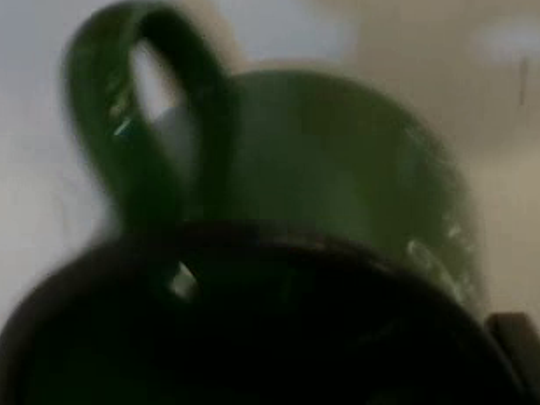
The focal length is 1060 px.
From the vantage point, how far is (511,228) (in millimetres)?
240

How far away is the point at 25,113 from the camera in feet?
0.88

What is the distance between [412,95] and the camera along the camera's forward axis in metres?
0.24

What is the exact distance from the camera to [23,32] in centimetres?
26.2

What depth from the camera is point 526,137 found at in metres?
0.23

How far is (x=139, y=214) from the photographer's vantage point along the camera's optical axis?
0.478ft

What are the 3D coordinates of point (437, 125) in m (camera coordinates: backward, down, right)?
(-0.239, -0.017, 0.038)

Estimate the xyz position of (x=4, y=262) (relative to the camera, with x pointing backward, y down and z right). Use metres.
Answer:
(-0.282, 0.016, -0.070)

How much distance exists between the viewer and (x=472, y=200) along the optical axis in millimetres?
239

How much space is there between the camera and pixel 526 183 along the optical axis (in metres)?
0.24

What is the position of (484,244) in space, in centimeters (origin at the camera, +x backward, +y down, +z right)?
(-24.3, 1.0, 4.9)

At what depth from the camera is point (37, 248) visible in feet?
0.91
